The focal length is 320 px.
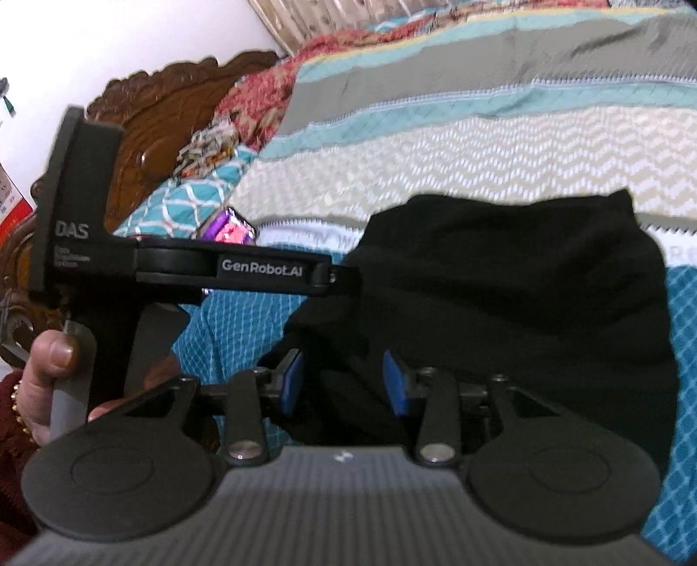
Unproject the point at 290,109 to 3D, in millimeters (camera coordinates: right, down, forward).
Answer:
(-156, -520, 880)

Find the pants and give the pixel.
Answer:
(523,296)

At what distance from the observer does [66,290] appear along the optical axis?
11.3 centimetres

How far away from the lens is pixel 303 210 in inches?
19.34

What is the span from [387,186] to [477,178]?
0.127 meters

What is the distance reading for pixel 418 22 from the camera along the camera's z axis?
88.3 centimetres

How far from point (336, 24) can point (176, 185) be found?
3.548 ft

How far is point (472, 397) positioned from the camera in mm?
84

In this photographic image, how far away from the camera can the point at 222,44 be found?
3.869 feet

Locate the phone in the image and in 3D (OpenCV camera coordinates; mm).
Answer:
[231, 230], at (-183, -84, 511)

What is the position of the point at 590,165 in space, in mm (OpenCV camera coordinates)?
(269, -126, 260)

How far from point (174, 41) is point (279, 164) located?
3.312ft

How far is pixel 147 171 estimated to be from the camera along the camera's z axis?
38.19 inches

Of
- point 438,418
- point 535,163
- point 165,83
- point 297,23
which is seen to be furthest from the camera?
point 297,23

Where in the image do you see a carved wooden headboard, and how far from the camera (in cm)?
(143, 130), 93.9 cm

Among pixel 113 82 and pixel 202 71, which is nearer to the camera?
pixel 113 82

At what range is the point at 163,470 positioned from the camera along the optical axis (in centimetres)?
4.6

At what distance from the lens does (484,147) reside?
40.0 centimetres

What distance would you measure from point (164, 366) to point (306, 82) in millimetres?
982
